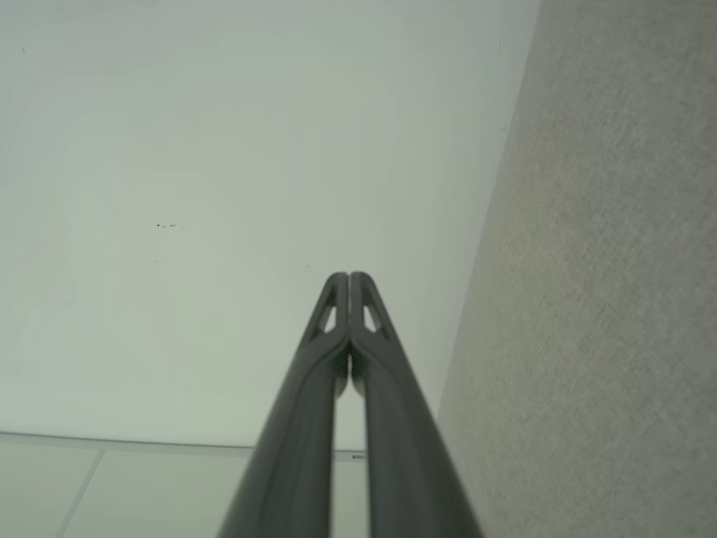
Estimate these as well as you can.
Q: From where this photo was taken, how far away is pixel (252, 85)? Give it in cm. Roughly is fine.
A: 52
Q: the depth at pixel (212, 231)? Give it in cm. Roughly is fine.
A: 62
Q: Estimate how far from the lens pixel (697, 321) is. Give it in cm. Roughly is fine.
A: 15
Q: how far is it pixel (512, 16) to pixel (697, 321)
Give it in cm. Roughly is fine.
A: 47
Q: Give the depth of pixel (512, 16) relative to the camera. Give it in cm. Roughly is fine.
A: 47
